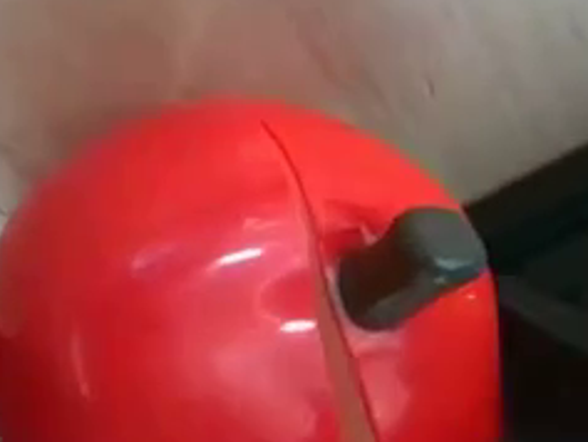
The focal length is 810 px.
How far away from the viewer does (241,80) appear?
10.2 centimetres

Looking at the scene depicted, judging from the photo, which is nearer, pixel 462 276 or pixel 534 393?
pixel 462 276

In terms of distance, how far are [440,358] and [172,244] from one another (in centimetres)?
2.9

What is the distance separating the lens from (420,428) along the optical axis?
84 mm

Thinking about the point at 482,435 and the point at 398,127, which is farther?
the point at 398,127

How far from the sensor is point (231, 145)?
8.3 cm

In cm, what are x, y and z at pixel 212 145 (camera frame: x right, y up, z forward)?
(-0.9, 0.8, 8.3)

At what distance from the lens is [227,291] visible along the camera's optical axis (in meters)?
0.078

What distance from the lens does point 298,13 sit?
0.098 m

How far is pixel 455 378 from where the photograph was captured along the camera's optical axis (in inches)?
3.40

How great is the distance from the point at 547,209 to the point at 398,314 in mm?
63

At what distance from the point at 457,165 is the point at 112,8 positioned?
0.061 m

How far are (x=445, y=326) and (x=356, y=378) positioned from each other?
0.011 m

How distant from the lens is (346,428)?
81mm

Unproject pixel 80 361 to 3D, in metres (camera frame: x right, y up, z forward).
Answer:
(-0.021, -0.014, 0.078)

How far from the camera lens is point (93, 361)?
0.254 ft

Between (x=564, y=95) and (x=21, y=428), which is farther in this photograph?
(x=564, y=95)

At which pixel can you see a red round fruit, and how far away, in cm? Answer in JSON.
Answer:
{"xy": [234, 353], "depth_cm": 7.8}
